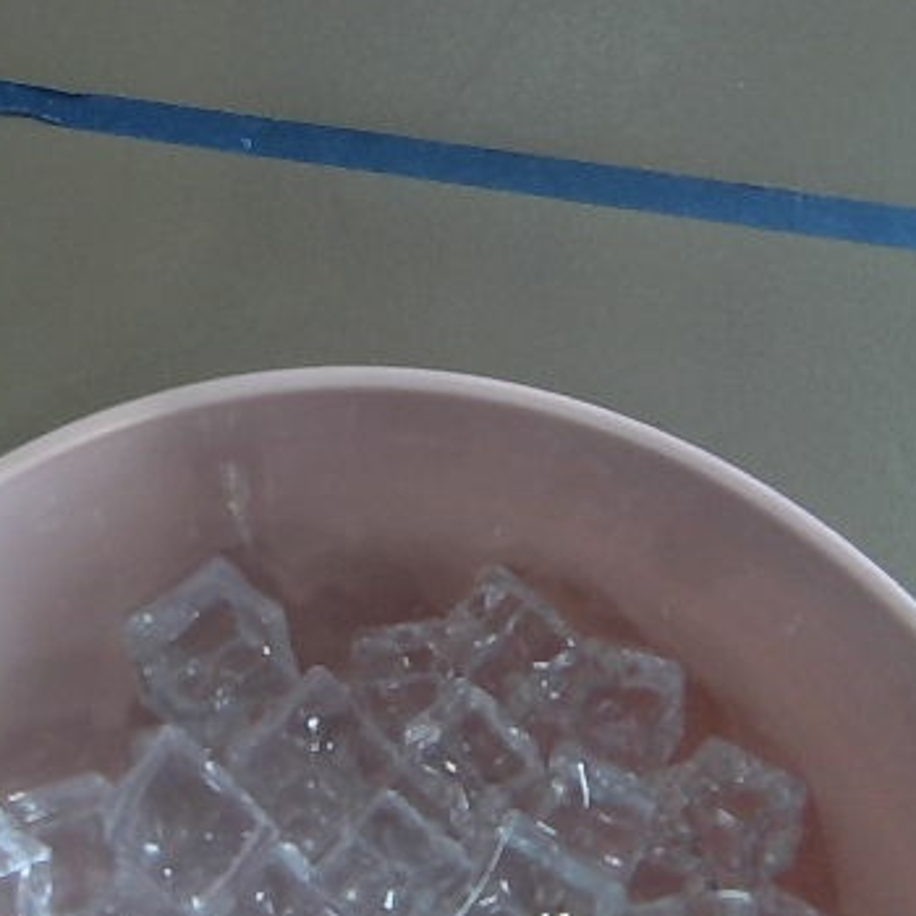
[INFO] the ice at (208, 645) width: 0.029 meters.
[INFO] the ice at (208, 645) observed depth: 0.220 meters.
